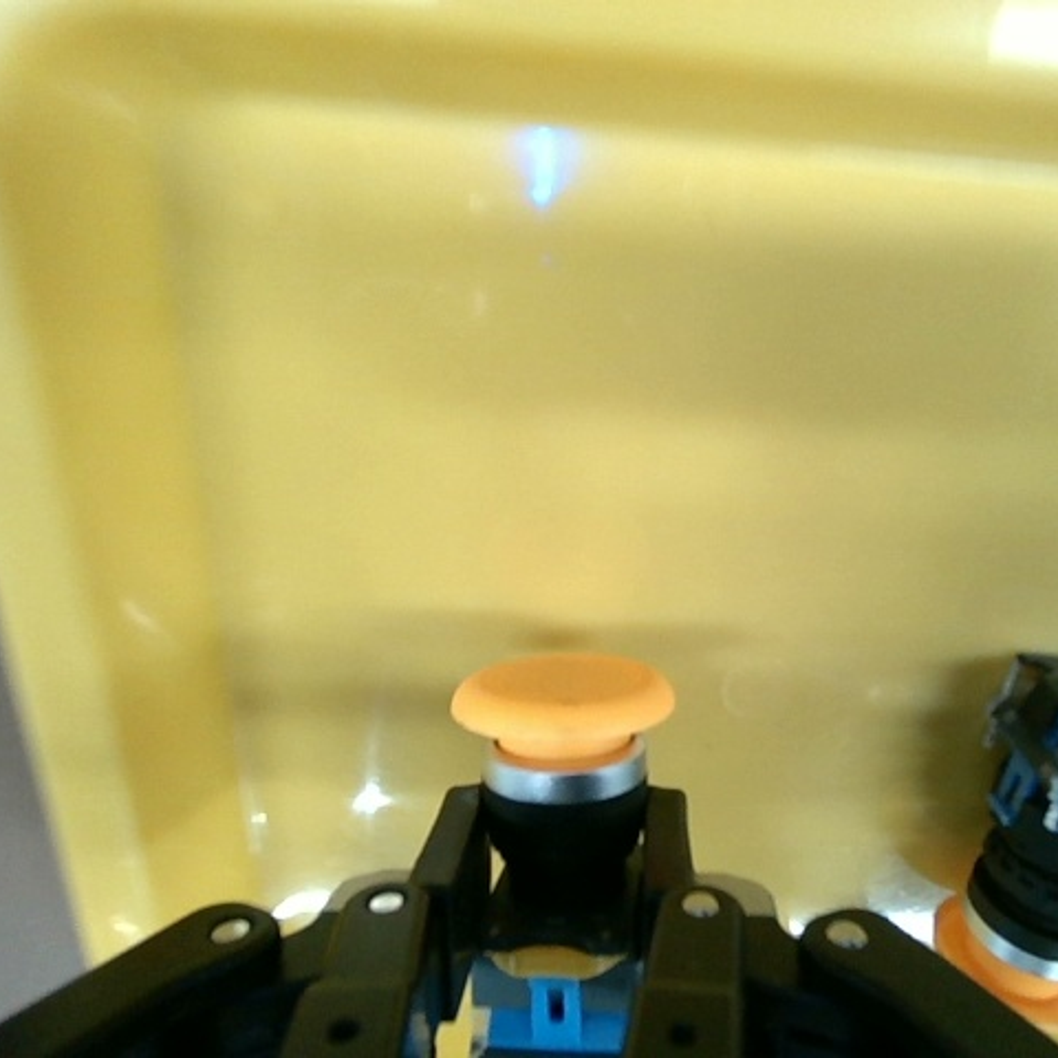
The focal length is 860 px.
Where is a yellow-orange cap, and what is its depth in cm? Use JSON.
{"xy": [560, 710], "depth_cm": 14.9}
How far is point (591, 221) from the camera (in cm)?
14.6
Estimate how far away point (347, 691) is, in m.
0.182
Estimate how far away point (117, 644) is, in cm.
15.2
